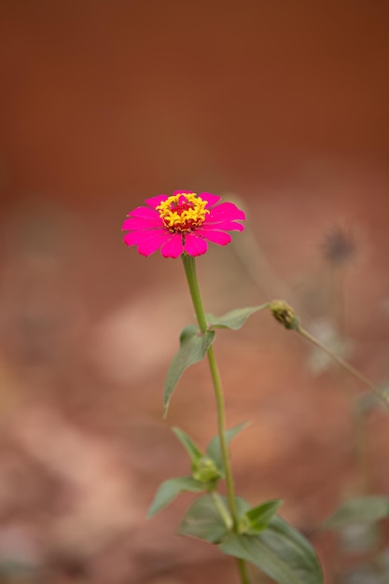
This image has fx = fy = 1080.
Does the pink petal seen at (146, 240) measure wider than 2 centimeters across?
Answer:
no
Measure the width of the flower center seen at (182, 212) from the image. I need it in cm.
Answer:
2
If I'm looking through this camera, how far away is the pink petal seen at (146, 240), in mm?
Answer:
442
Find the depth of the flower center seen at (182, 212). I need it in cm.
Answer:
45
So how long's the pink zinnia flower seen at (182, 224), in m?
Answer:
0.05
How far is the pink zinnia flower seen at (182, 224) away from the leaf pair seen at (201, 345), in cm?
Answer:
5
